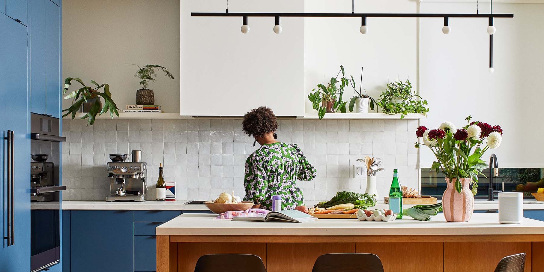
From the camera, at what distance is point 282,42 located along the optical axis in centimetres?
520

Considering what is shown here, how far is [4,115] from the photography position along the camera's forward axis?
13.0 feet

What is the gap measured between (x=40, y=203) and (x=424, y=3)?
3.54m

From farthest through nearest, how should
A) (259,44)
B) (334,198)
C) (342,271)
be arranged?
(259,44) → (334,198) → (342,271)

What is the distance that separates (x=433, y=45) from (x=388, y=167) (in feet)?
3.80

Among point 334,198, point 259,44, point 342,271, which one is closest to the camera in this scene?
point 342,271

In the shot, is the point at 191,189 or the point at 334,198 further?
the point at 191,189

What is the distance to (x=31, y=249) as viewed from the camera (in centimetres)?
448

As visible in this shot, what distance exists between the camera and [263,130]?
4.34 m

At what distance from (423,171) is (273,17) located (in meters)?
1.98

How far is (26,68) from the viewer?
14.2 ft

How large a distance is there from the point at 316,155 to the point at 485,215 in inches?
81.2

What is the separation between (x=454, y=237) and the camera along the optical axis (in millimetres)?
3253

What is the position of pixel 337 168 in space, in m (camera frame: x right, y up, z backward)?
(0.57, -0.29, -5.74)

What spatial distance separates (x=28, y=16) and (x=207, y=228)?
6.95ft

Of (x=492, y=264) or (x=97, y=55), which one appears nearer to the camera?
(x=492, y=264)

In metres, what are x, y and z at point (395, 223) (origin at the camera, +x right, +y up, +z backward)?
(0.63, -0.44, -3.34)

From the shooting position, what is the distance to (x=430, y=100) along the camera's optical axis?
575 cm

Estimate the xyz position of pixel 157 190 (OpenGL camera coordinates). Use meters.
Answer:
(-0.95, -0.45, -5.54)

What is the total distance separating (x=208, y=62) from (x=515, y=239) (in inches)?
110

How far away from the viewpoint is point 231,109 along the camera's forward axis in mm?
5227

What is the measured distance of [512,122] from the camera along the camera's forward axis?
5.71 m

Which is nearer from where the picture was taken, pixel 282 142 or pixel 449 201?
pixel 449 201
